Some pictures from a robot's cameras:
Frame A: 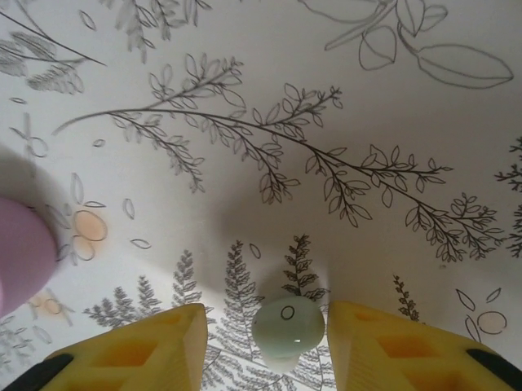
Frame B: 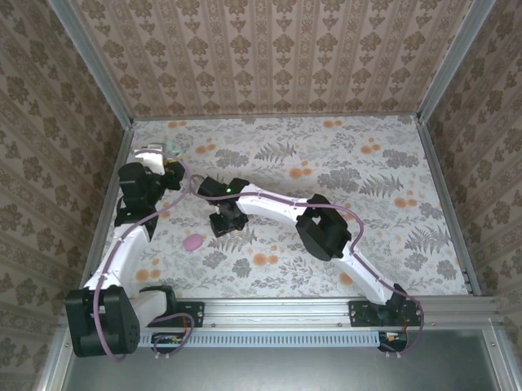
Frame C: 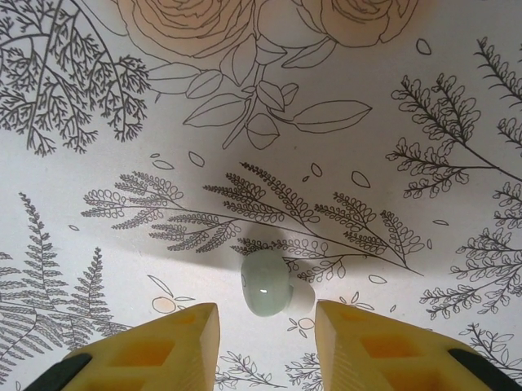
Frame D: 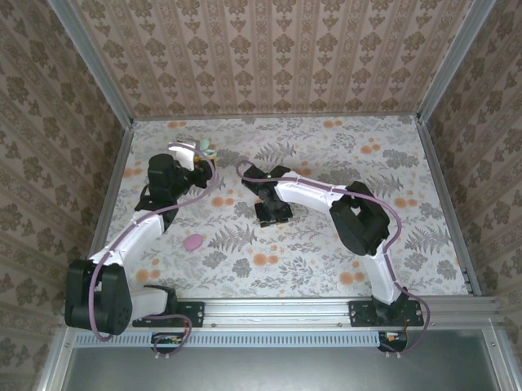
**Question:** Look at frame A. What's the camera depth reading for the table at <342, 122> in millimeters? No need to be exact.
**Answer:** 80 mm.

